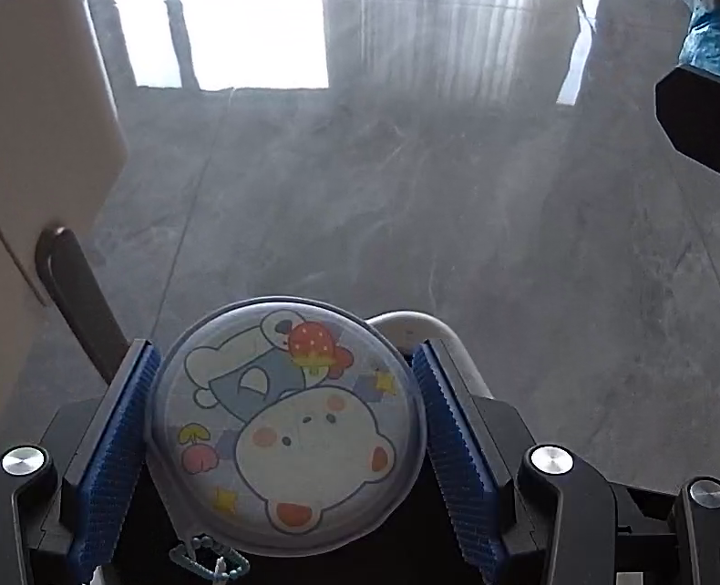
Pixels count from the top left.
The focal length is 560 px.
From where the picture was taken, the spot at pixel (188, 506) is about 94 mm away.
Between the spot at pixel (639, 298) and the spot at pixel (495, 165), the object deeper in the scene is the spot at pixel (495, 165).
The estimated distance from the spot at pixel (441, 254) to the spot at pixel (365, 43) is 542 mm.
